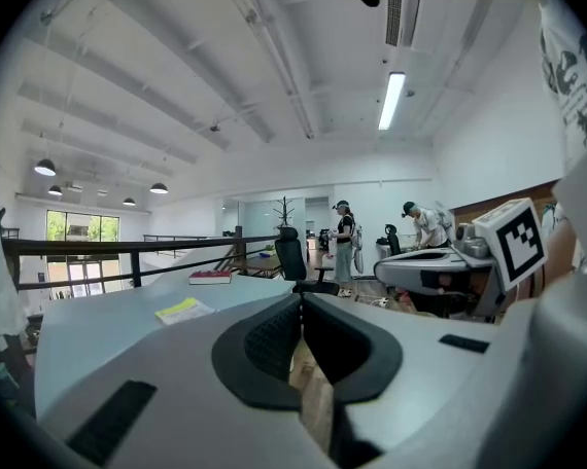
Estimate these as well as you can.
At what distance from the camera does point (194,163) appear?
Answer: 448cm
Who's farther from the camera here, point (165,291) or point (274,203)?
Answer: point (274,203)
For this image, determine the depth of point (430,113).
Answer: 188cm
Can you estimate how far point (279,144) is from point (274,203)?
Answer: 221cm
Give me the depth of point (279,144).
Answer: 380cm
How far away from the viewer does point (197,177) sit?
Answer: 464cm
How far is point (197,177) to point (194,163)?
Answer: 51cm
